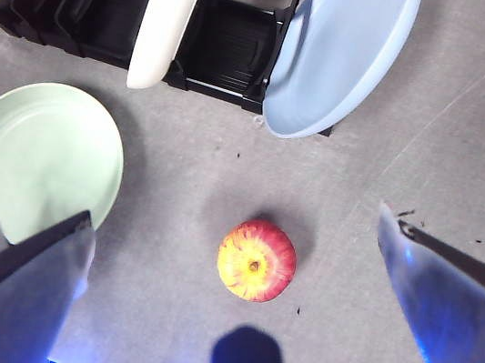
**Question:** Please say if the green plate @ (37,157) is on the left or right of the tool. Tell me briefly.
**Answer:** Left for the green plate @ (37,157).

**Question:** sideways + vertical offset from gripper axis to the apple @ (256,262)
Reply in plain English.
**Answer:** 1.4 centimeters to the right and 15.3 centimeters down to line up with the apple @ (256,262).

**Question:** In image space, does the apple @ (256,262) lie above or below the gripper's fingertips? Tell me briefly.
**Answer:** The apple @ (256,262) appears below the gripper's fingertips in the picture.

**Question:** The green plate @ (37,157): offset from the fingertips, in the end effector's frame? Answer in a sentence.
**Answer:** The hand-frame displacement from the fingertips to the green plate @ (37,157) is 22.3 centimeters to the left, 10.7 centimeters down and 30.4 centimeters forward.

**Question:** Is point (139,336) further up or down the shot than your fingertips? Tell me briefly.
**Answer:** Point (139,336) is further down in the shot.

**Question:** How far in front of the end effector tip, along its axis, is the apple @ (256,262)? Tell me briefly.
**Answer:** 17.9 centimeters more.

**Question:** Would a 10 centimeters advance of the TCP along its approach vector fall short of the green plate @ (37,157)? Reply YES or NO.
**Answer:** YES

